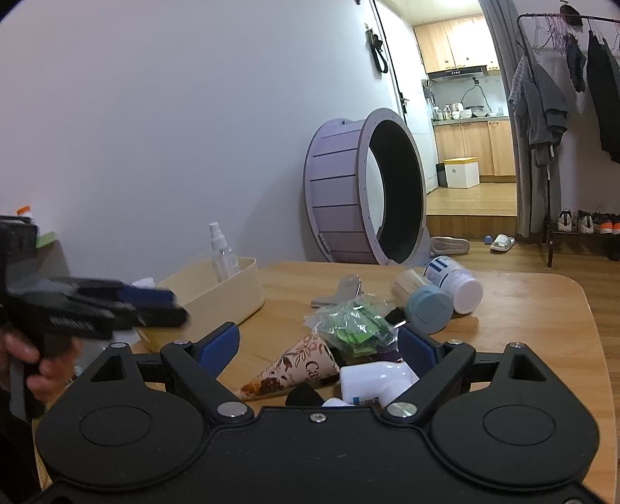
Query: Camera-to-spot at <377, 382> range? In centimeters, please. Just the number.
Result: 20
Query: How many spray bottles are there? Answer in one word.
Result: One
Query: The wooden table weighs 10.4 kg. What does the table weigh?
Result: 10.4 kg
Query: Looking at this photo, what's the depth of the blue lid at <424, 302>? In centimeters, please. Just the number.
Result: 27
Query: What's the depth of the spot at <221, 287> in this frame? In centimeters, please. Just the number.
Result: 36
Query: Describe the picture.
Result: A black gripper reaches over a wooden table holding bottles, a patterned cone-shaped item, a plastic bag and a cream container, with a large round purple-grey wheel, a clothes rack and a kitchen behind.
